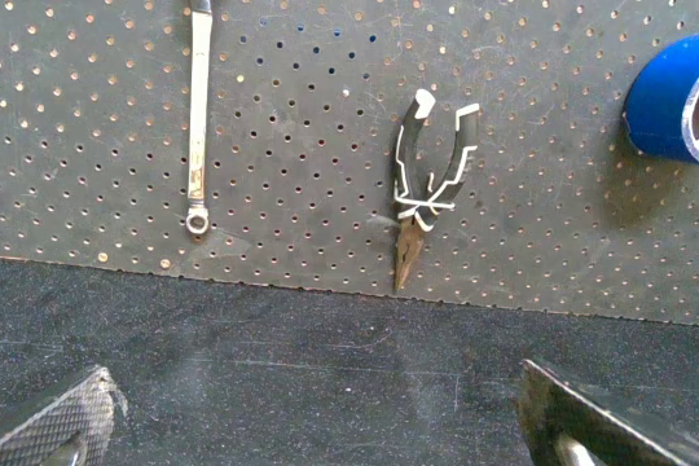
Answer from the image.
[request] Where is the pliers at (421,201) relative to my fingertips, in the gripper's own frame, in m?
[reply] Right 0.076 meters, down 0.050 meters and forward 0.240 meters
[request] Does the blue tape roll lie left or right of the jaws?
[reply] Right
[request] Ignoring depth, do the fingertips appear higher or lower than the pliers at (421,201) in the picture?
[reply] Lower
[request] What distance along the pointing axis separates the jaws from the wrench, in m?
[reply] About 0.241 meters
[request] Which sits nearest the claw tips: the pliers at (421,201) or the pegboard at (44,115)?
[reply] The pliers
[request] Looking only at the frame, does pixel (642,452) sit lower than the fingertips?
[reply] Yes
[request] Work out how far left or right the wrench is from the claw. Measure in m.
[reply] Left 0.099 meters
